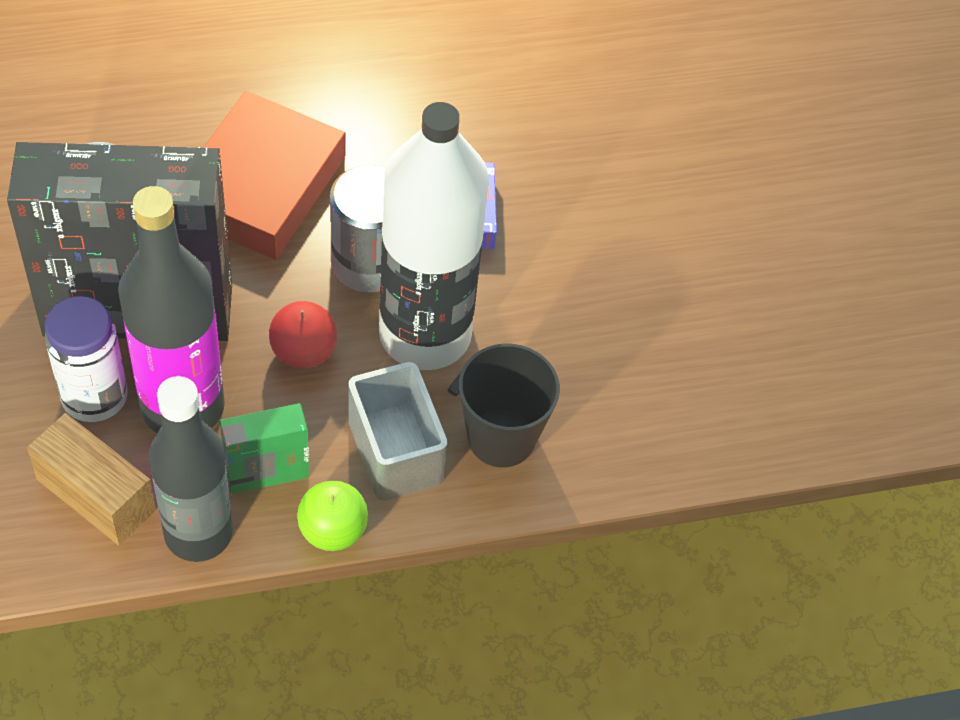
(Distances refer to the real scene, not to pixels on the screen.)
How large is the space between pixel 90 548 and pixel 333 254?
1.174ft

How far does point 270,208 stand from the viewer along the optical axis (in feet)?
5.52

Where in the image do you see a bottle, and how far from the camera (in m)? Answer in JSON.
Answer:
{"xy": [189, 476], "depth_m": 1.401}

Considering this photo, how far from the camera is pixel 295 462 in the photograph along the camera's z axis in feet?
5.06

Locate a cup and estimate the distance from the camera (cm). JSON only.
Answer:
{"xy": [507, 401], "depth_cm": 161.1}

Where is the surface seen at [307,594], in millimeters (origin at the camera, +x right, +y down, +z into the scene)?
(-224, 305, 2294)

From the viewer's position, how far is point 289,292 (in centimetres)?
167.9

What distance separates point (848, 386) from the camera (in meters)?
1.66

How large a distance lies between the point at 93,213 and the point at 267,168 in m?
0.27

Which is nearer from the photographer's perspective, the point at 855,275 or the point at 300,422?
the point at 300,422

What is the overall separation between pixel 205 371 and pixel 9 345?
0.755 feet

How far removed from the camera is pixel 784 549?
2.38 m

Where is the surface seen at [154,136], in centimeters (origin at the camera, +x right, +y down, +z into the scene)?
(-32.7, -22.4, 177.0)

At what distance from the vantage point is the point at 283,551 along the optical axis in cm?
153.3

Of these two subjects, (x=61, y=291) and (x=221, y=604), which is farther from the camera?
(x=221, y=604)

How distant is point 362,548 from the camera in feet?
5.05

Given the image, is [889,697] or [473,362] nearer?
[473,362]

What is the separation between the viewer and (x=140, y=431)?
5.209 ft

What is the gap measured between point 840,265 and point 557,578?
0.75 metres
